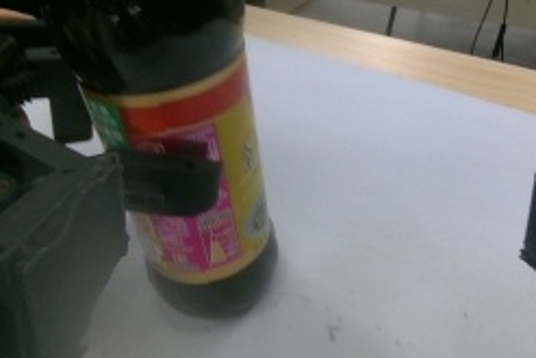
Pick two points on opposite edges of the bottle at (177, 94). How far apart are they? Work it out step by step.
True size ~ 5.3 cm
Endpoints: (91, 106), (248, 85)
Size in pixels = sqrt((248 - 91)**2 + (106 - 85)**2) = 158 px
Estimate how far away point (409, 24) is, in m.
2.03
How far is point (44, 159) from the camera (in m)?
0.14
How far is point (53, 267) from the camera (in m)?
0.07
